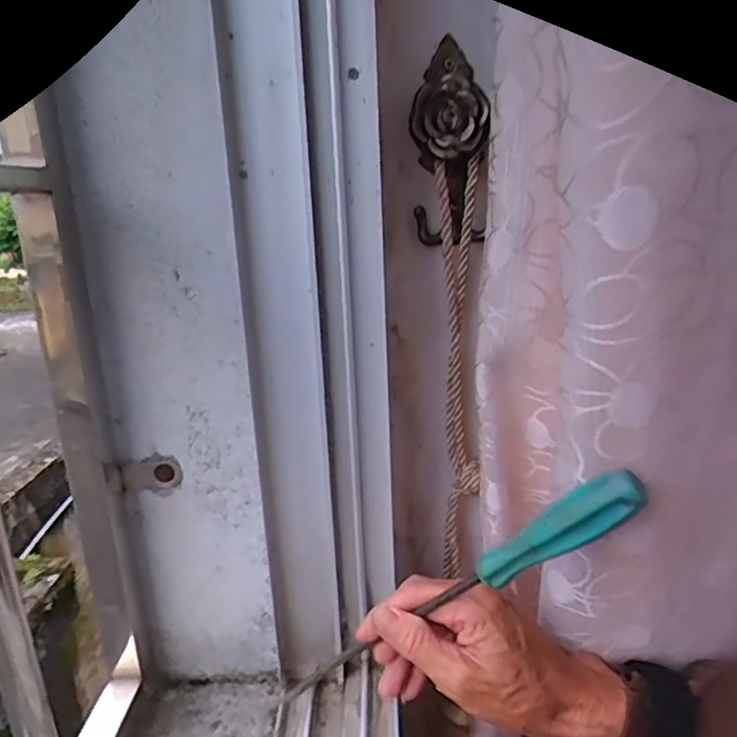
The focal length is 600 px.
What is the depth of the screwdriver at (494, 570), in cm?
35.3
